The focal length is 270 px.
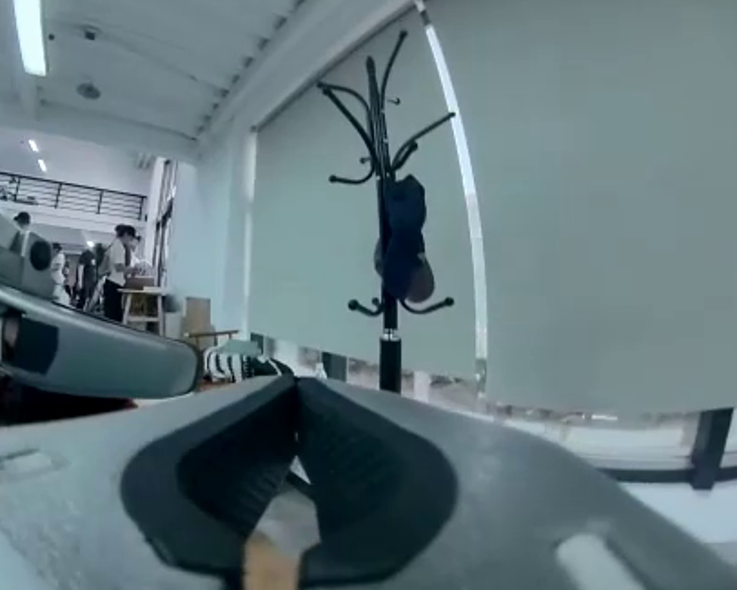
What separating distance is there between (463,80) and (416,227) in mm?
952

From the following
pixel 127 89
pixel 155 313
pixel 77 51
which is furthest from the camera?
pixel 155 313

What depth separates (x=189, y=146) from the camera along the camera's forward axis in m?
2.19

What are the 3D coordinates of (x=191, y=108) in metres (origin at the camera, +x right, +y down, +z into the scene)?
(-1.588, -1.709, 1.797)

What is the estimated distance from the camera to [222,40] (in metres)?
1.26

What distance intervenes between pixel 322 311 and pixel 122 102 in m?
2.57

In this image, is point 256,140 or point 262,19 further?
point 256,140

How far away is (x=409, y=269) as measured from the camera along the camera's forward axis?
0.60 meters

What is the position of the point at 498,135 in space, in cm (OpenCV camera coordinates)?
(53.7, -58.7, 95.0)

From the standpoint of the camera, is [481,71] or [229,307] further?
[229,307]

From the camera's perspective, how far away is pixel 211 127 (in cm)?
197.5

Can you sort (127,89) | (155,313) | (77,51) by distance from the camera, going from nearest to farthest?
(77,51) < (127,89) < (155,313)

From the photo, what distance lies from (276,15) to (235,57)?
19.56 inches

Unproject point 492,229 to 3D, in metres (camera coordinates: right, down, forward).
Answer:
(0.466, -0.224, 0.997)

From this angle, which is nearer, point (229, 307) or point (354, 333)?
point (354, 333)

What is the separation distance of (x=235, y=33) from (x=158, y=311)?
8.994 feet

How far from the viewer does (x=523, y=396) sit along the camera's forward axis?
0.94 meters

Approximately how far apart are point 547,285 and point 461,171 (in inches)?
20.92

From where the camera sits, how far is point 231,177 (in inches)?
72.15

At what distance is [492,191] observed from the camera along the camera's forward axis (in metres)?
0.99

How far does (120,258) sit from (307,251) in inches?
96.35

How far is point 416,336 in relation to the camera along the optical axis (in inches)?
46.47

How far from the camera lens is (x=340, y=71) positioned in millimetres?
1368
